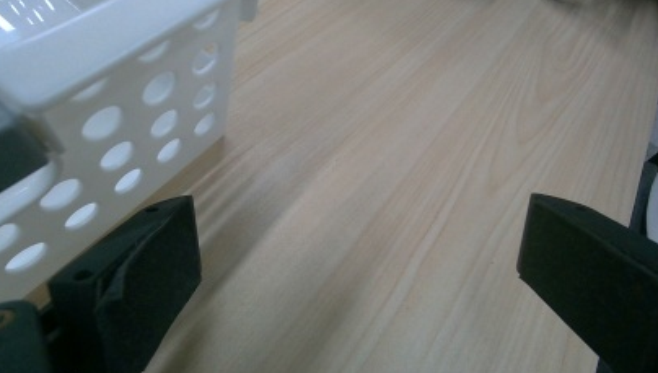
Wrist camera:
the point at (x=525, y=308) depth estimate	14.9 centimeters.
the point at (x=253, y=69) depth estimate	16.4 centimeters.
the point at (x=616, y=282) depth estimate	6.7 centimeters.
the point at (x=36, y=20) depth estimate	14.1 centimeters.
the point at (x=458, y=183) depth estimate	16.9 centimeters.
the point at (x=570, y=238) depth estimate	7.7 centimeters.
